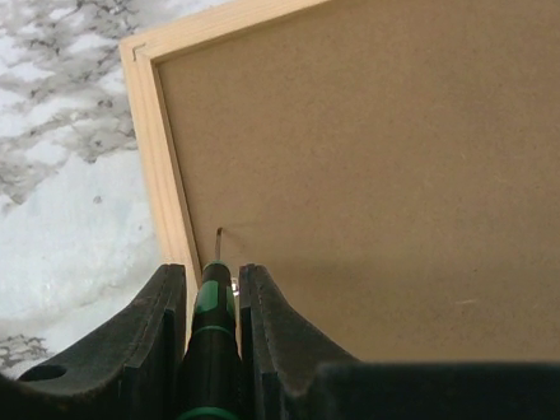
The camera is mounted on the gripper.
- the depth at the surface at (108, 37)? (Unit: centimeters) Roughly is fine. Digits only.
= 26
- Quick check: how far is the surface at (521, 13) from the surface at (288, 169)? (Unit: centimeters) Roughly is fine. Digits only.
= 12
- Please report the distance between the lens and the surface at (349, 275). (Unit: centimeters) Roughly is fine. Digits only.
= 22
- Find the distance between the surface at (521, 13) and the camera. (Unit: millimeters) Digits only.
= 221
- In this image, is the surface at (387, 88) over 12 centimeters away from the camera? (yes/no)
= Yes
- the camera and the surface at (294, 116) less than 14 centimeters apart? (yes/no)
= No
